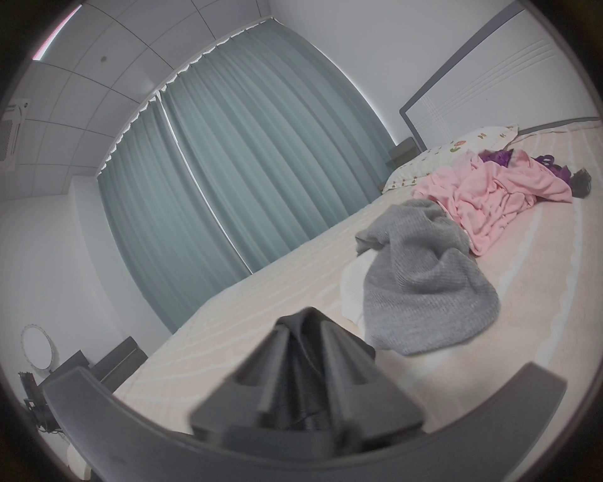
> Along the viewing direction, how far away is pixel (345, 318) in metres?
~0.20 m
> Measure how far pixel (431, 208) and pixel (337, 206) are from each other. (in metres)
~1.19 m
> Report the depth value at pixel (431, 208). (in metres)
~0.14 m
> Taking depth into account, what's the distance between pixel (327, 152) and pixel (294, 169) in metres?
~0.31 m
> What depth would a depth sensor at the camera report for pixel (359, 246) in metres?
~0.29 m
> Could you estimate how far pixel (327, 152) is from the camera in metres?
~1.22 m
